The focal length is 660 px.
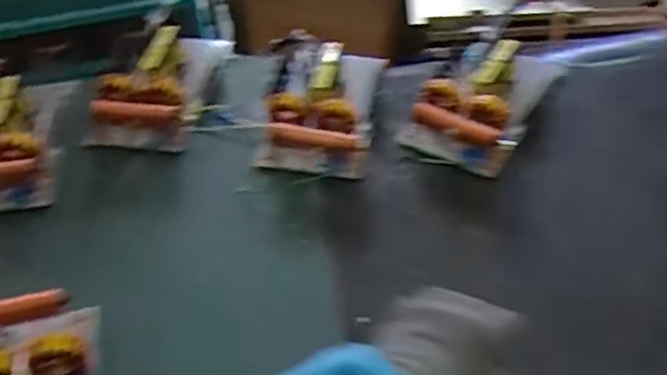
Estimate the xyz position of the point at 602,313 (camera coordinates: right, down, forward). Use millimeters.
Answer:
(238, 112, 587)

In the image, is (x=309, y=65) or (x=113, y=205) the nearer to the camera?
(x=113, y=205)

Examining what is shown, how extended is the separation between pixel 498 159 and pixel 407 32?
1.754ft

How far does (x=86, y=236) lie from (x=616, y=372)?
1.766 ft

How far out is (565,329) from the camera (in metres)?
0.587

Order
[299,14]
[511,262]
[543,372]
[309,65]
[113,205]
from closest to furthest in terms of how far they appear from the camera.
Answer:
[543,372], [511,262], [113,205], [309,65], [299,14]

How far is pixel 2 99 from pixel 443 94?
20.58 inches

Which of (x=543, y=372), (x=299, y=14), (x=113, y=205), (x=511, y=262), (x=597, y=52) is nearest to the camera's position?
(x=543, y=372)

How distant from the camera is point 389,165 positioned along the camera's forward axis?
78.3cm

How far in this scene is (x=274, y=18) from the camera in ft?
3.891

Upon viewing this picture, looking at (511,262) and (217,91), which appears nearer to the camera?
(511,262)

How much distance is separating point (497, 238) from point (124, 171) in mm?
431

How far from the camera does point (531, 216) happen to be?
2.230 feet

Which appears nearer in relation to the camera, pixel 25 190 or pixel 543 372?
pixel 543 372

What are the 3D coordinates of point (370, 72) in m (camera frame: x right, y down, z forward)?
(0.049, -0.152, 0.874)

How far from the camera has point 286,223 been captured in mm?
718

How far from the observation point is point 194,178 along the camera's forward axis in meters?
0.769

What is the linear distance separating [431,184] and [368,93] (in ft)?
0.592

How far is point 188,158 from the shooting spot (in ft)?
2.581

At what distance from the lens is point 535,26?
1.199m

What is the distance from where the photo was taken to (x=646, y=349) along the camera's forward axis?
569 mm

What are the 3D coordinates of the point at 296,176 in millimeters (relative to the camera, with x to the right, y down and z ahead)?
(-42, -13, 760)

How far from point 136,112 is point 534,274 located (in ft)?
1.616
